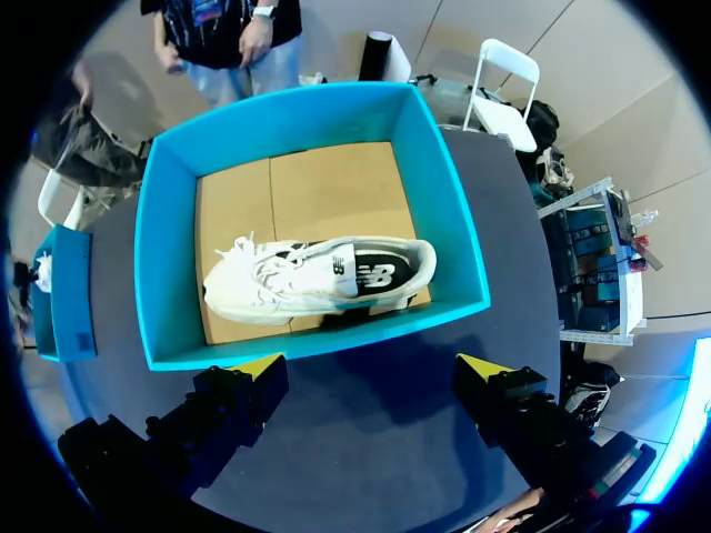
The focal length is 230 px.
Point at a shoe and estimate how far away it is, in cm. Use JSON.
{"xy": [268, 283], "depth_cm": 23.3}
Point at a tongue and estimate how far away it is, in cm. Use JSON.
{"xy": [327, 272], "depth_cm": 22.7}
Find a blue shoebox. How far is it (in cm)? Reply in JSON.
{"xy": [274, 124], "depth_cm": 26.1}
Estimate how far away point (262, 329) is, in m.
0.300
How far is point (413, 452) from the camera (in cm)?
31.4
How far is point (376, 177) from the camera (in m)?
0.356
